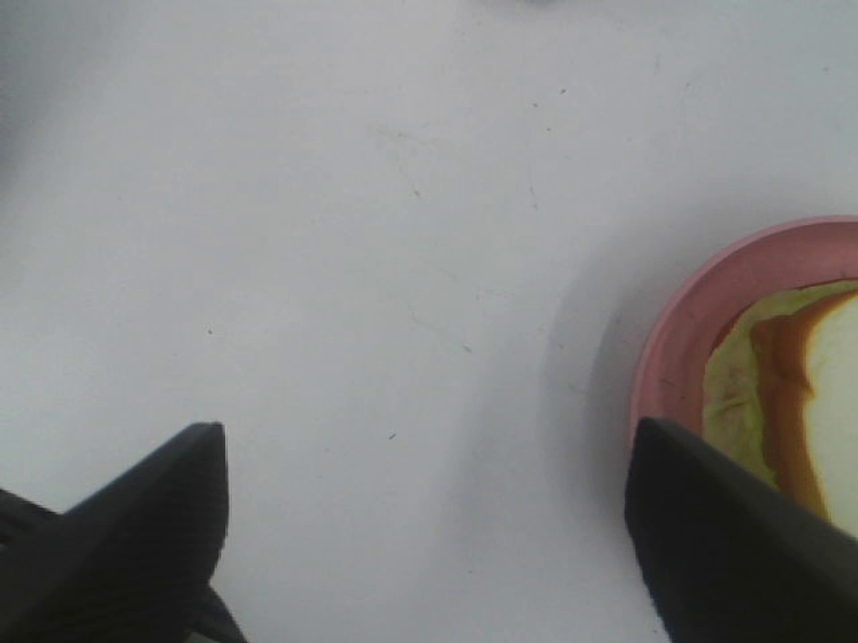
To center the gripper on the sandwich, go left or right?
Right

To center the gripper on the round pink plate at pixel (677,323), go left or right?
Right

